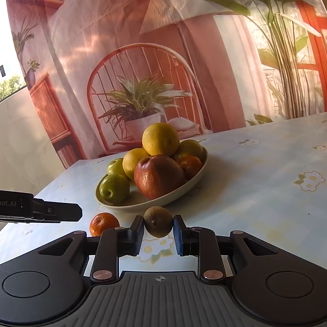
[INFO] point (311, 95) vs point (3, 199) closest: point (3, 199)
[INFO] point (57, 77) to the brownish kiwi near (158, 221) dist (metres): 0.76
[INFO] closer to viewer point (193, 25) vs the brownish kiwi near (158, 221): brownish kiwi near (158, 221)
